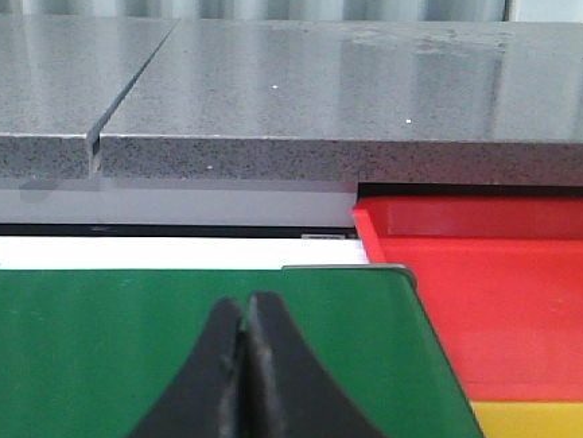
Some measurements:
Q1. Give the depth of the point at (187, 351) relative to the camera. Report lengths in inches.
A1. 12.8 inches.

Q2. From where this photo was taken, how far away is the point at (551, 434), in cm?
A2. 36.5 centimetres.

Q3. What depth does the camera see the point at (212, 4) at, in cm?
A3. 110.1 centimetres.

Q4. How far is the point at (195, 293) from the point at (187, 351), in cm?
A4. 5.0 centimetres.

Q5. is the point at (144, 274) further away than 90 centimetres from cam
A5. Nope.

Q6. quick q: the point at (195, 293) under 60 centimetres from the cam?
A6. Yep.

